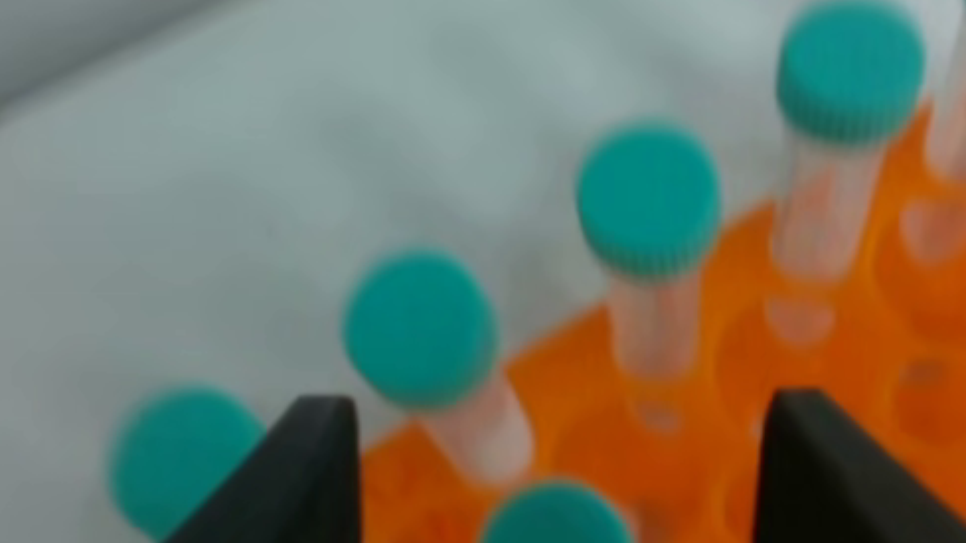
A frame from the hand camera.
Is the test tube near <421, 328> found on the right side of the jaws from the camera's view? (Y/N)
N
How far past the fingertips, in the pointing direction, is the test tube near <421, 328>?
1.3 inches
